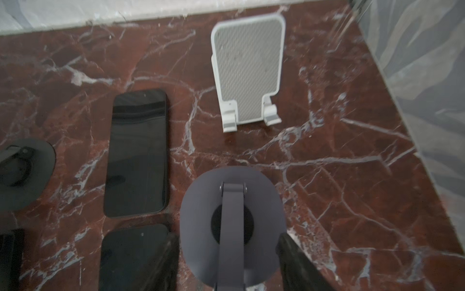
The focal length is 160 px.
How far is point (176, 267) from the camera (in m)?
0.08
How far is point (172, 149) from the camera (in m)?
0.21
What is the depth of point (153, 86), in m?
0.23
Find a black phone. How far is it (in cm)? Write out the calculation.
Position in the image: (136, 186)
Edge pixels: (135, 91), (135, 214)
Span in pixels = 214 - 91 = 123 px
Physical span: about 14.8 cm
Depth = focal length * physical span / span in pixels = 160 * 14.8 / 123 = 19.3 cm
